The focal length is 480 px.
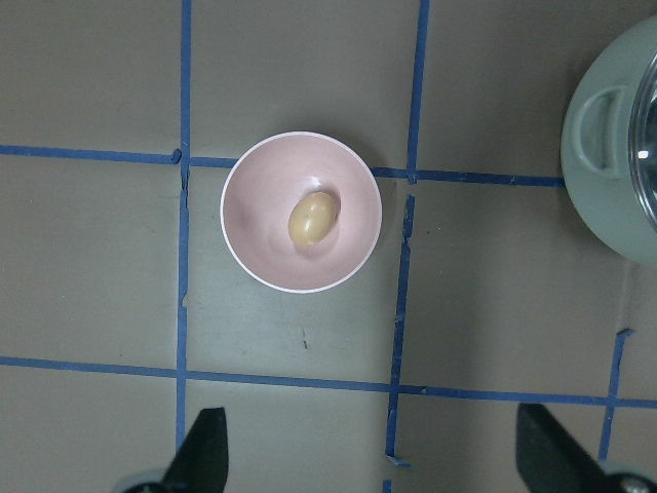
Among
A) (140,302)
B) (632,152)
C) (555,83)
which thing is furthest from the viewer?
(140,302)

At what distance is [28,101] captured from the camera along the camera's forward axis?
19.51 inches

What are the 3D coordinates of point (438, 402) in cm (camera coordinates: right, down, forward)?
(11.9, 17.1, 52.9)

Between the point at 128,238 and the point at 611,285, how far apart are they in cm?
51.7

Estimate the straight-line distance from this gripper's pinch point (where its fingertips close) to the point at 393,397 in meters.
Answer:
0.390

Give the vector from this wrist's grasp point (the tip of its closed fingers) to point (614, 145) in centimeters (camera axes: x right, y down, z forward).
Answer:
(20.7, -13.7, 20.8)

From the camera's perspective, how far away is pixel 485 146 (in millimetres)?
488

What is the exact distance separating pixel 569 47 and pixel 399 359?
0.363m

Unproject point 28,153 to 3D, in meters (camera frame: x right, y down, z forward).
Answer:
(-0.321, -0.101, 0.503)

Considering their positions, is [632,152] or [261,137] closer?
[632,152]

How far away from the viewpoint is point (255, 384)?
533 mm

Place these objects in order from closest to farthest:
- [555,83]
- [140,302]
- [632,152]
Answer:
[632,152] < [555,83] < [140,302]

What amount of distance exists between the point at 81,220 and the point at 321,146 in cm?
27.7

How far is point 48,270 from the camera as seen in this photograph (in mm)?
522

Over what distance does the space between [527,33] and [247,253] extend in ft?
1.149

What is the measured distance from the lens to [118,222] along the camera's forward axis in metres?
0.512

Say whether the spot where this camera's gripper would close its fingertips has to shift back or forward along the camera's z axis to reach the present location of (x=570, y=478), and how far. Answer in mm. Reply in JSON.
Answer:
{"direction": "back", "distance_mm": 48}

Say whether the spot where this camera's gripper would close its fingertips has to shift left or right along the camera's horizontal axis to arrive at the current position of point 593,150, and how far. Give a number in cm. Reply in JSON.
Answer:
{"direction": "right", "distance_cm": 19.6}

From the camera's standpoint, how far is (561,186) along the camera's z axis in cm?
48.9

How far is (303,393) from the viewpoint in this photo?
1.749 ft

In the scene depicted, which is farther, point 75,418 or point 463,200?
point 75,418

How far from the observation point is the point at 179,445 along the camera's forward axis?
547 millimetres

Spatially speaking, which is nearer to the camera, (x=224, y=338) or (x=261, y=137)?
(x=261, y=137)

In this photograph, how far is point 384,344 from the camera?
1.711 feet

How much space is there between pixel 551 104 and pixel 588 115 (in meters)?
0.115

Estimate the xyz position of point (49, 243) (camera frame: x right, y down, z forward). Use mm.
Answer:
(-306, -5, 517)

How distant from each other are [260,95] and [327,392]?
329 mm
